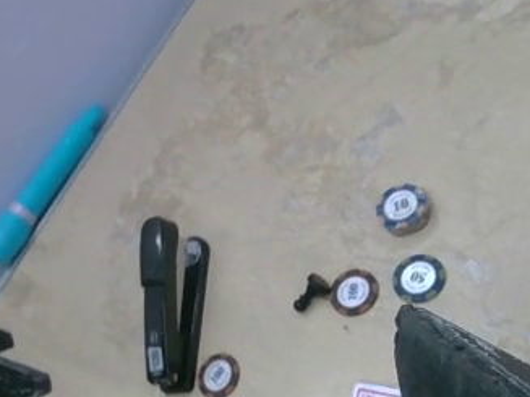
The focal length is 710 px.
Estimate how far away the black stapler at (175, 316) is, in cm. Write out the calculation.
Physical size ~ 14.8 cm
Opposite edges: (175, 224), (175, 392)
Size in pixels = 392 - 224 = 168 px
Depth = focal length * physical size / size in pixels = 710 * 14.8 / 168 = 62.5 cm
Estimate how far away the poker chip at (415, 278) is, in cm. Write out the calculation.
Physical size ~ 3.8 cm
Opposite edges: (394, 278), (446, 278)
Size in pixels = 446 - 394 = 52 px
Depth = focal length * physical size / size in pixels = 710 * 3.8 / 52 = 51.9 cm
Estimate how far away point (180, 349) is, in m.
0.60
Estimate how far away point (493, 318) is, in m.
0.49
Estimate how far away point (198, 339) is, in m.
0.62
